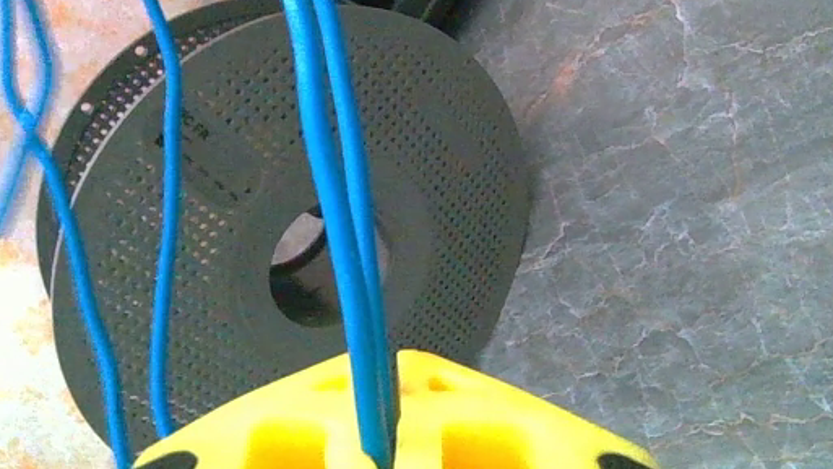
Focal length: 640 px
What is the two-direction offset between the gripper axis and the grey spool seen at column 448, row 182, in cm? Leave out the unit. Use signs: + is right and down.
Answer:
(2.2, 5.8)
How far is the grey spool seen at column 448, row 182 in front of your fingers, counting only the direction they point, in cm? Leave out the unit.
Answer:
16.5
